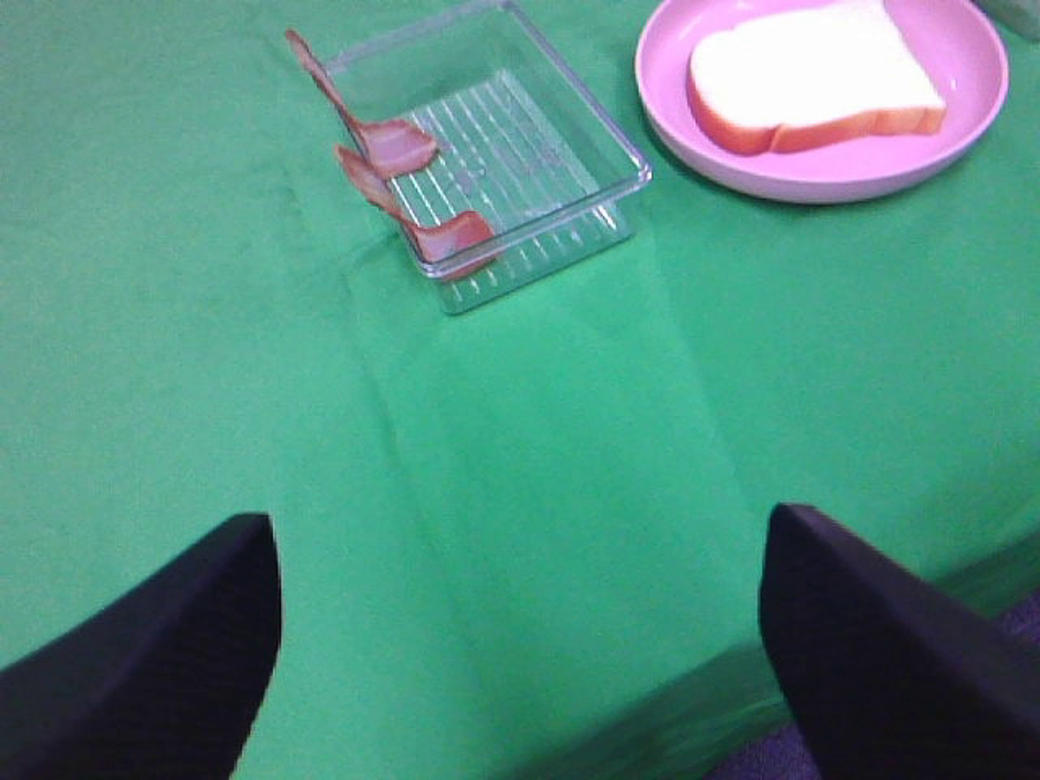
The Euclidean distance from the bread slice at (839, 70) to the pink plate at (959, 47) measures 8 centimetres.
